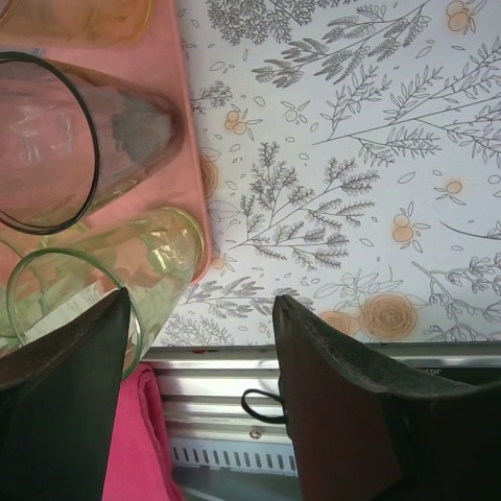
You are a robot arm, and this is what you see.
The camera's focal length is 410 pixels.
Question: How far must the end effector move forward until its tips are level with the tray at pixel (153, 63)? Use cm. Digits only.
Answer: 20.9

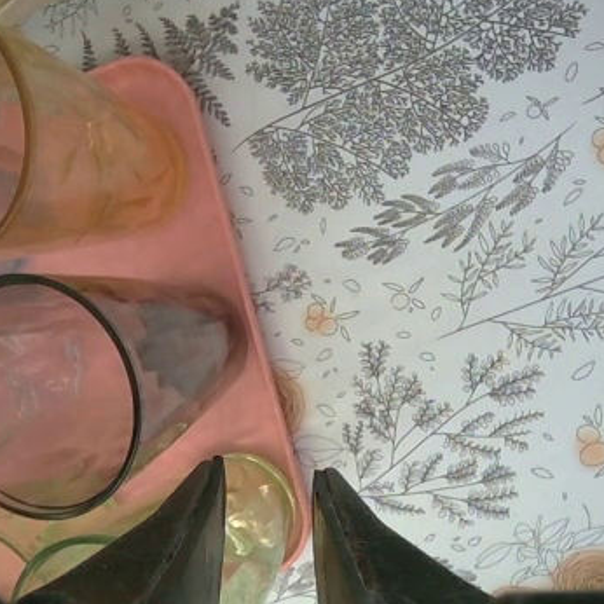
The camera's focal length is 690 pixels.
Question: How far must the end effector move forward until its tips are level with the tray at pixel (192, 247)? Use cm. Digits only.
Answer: 19.5

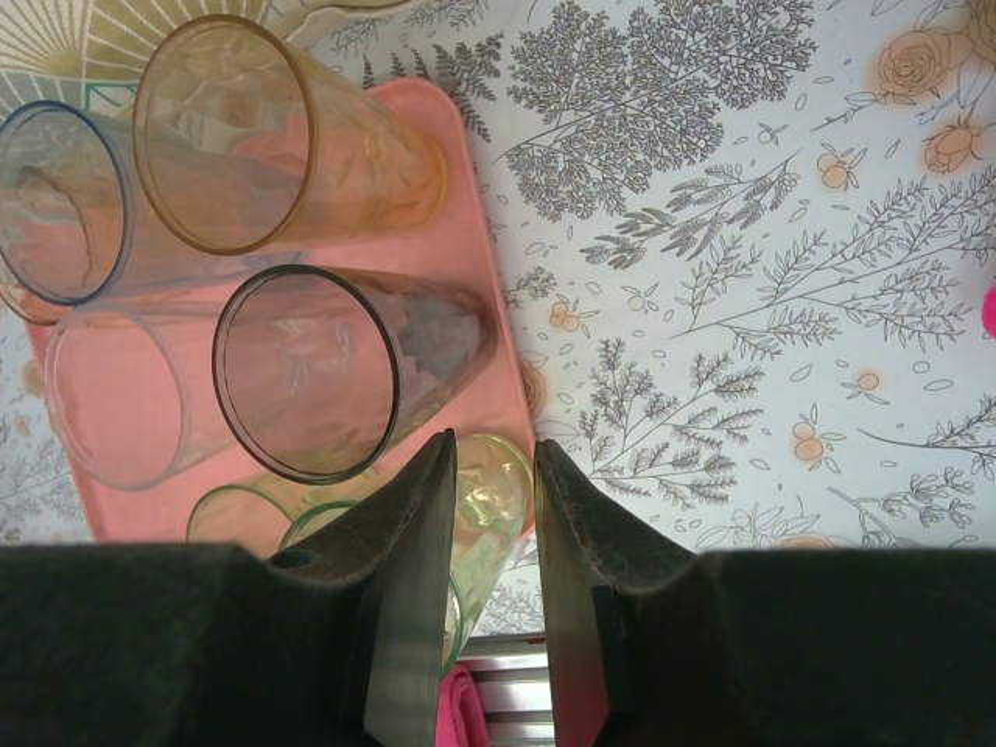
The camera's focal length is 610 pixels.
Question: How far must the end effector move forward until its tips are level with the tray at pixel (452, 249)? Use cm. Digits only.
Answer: 19.2

